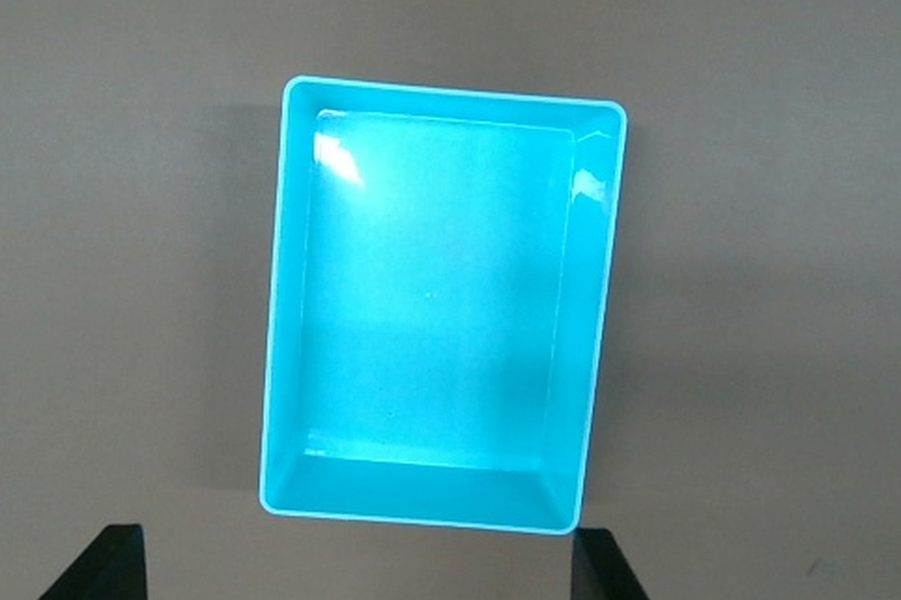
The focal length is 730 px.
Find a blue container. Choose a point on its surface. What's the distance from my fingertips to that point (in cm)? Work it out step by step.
Where the fingertips would meet: pixel (358, 569), depth ≈ 16.4 cm
Blue container: pixel (445, 227), depth ≈ 61.7 cm
Ahead = object depth - fingertip depth = 61.7 - 16.4 = 45.3 cm
Right of the fingertips ≈ 4.6 cm
Down from the fingertips ≈ -12.1 cm
Total distance = sqrt(ahead^2 + right^2 + down^2) = sqrt(45.3^2 + 4.6^2 + (-12.1)^2) = 47.1 cm
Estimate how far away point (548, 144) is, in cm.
60.9
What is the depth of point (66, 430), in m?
0.637
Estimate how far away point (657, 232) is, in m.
0.621
